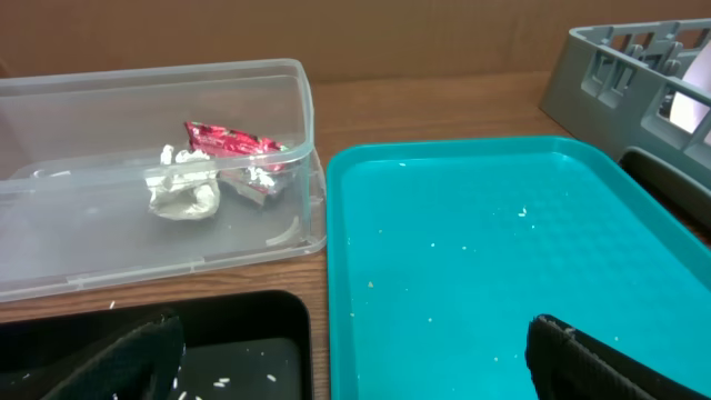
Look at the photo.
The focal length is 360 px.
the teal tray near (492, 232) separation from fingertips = 0.256 metres.
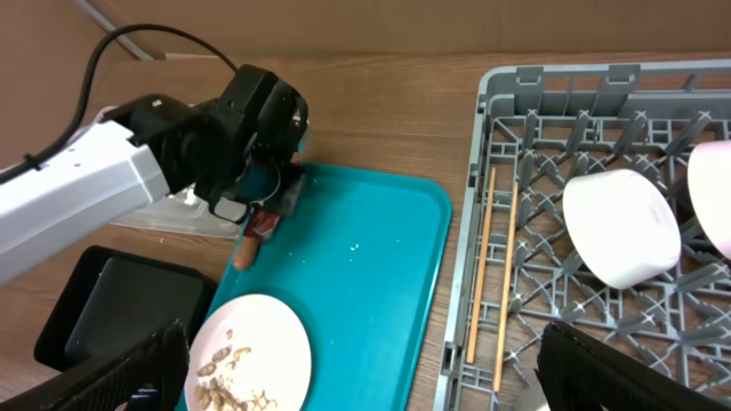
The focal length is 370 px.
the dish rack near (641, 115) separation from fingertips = 0.444 metres.
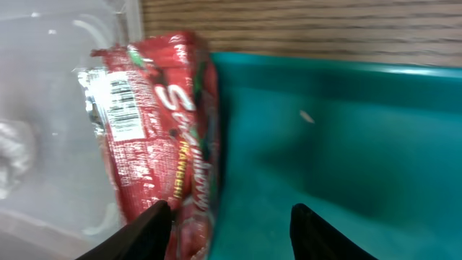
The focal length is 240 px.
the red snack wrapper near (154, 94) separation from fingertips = 0.056 metres.
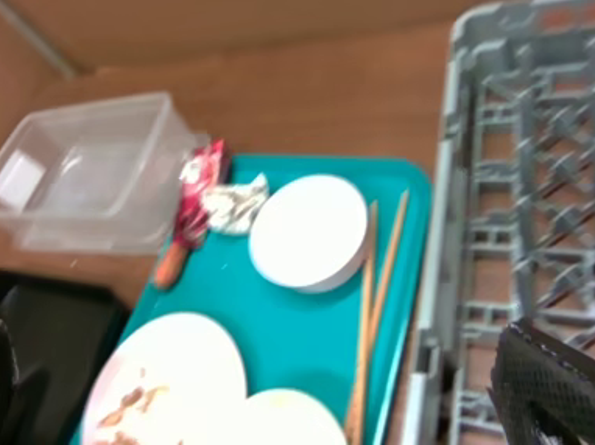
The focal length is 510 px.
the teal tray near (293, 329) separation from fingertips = 0.413 metres.
